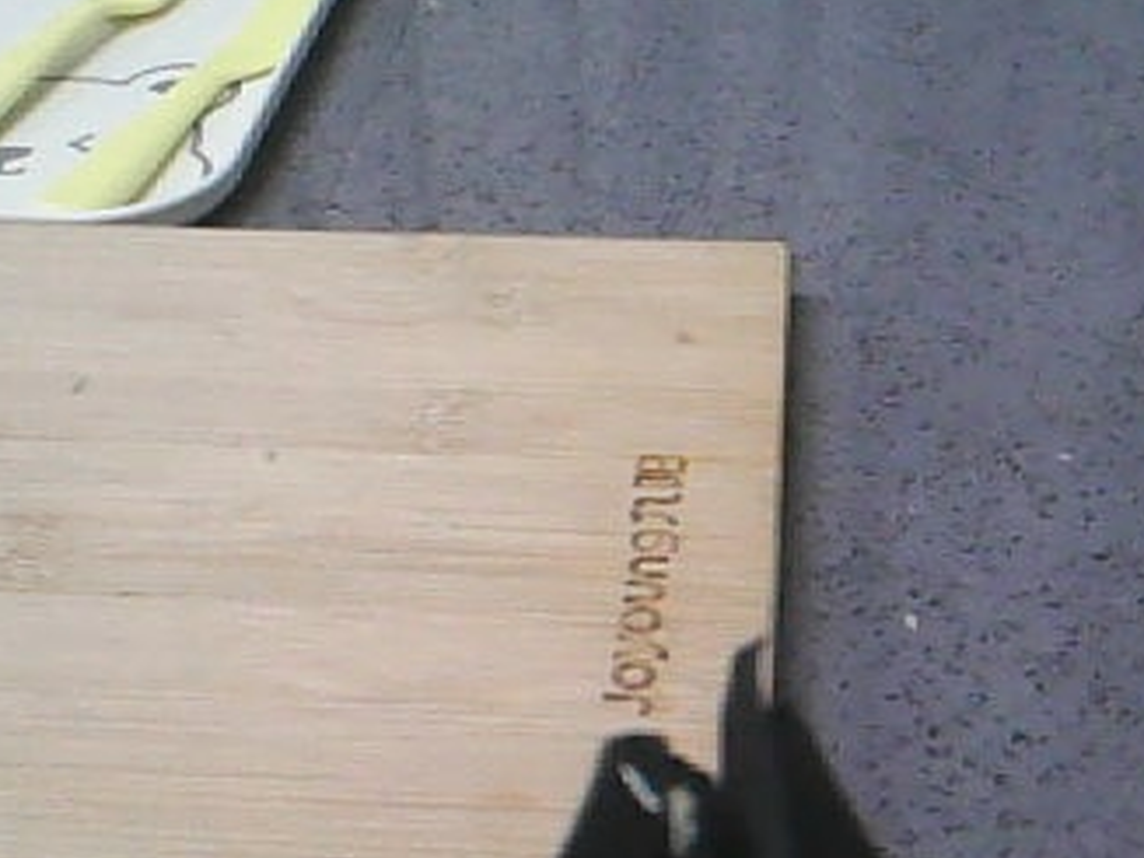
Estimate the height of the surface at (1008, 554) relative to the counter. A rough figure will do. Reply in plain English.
Its height is 0 cm.
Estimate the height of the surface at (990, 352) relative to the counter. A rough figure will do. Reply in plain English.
Its height is 0 cm.
